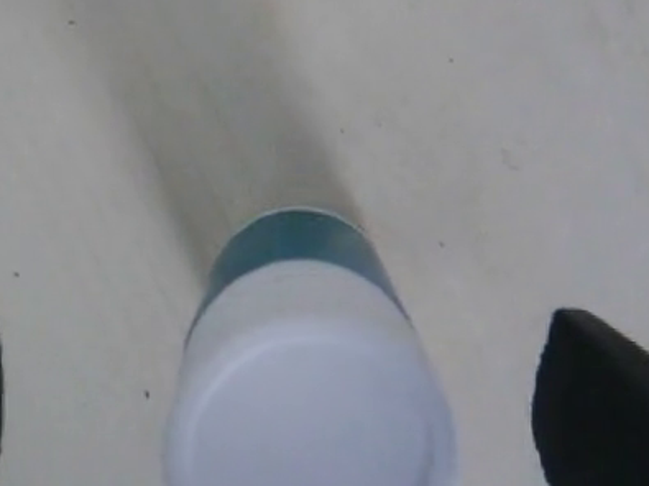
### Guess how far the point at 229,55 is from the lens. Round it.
0.16 m.

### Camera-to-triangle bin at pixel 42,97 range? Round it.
Triangle bin not visible.

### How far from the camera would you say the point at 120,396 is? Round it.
0.18 m.

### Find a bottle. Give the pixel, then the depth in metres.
314,435, 0.10 m

